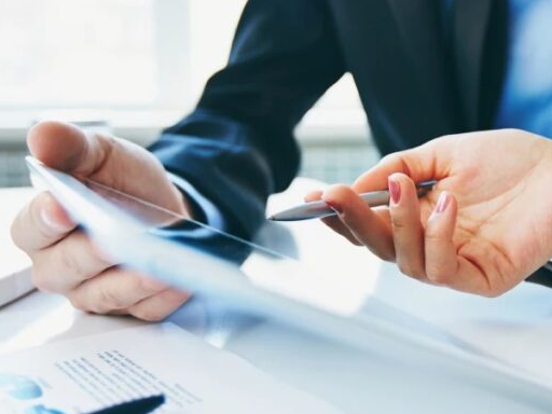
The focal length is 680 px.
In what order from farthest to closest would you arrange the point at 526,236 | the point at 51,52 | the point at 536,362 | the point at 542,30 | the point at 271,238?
the point at 51,52 > the point at 542,30 > the point at 271,238 > the point at 526,236 > the point at 536,362

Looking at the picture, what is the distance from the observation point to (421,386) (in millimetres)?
308

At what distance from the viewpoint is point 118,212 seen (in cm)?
37

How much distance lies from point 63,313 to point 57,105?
1.51m

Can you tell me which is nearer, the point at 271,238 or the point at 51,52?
the point at 271,238

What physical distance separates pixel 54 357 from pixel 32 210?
0.42 feet

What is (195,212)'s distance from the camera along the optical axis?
62 cm

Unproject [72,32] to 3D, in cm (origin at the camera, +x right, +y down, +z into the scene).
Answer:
(-51, -45, 183)

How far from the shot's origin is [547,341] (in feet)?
1.22

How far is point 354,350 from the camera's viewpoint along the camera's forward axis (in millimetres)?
343

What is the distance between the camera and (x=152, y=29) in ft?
6.05

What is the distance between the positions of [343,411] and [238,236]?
0.37 metres

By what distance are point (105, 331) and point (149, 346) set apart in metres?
0.04

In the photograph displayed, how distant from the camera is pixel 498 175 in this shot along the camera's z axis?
47 centimetres

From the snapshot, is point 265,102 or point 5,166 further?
point 5,166

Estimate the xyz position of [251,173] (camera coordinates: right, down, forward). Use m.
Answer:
(-0.02, -0.04, 0.73)

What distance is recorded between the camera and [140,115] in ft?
5.90

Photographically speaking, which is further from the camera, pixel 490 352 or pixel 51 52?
pixel 51 52

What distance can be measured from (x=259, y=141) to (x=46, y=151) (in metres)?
0.40

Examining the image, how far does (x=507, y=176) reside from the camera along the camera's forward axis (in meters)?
0.47

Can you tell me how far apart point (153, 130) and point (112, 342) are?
4.27ft

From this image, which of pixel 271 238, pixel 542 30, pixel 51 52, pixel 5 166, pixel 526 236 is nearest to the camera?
pixel 526 236

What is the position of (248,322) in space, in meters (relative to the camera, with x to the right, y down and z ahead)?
(-0.02, 0.07, 0.40)
